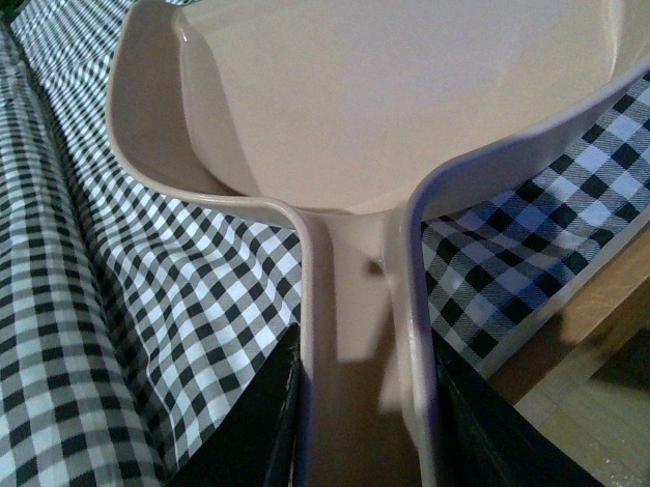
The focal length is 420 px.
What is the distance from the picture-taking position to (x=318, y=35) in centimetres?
22.1

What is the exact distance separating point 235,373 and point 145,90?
16.2cm

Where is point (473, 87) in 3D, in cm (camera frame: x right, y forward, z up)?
(6.4, 17.8, 6.7)

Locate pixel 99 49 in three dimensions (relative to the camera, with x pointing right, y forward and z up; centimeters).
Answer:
(-33.2, 60.5, 28.5)

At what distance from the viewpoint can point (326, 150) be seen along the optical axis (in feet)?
0.65

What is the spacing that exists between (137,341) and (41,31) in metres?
0.84

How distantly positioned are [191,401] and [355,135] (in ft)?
0.57

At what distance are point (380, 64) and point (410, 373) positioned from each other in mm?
162

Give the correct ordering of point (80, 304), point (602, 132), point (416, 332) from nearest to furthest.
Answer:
point (416, 332) → point (602, 132) → point (80, 304)

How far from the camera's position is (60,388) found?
225 millimetres

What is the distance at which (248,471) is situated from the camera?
0.196 feet

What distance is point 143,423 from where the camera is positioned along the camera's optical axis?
0.24 metres

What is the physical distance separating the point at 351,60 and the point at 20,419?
0.823ft

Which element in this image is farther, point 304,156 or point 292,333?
point 304,156

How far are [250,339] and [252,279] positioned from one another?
0.134 ft

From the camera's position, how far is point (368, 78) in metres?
0.20

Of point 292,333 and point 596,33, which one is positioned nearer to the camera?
point 292,333

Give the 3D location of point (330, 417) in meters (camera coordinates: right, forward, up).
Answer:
(0.001, 0.086, -0.036)

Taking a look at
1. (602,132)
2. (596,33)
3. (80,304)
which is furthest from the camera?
(80,304)

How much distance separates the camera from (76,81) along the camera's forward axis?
0.60 meters

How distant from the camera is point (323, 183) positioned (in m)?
0.19

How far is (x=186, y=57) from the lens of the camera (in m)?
0.25

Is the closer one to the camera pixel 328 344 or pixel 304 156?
pixel 328 344
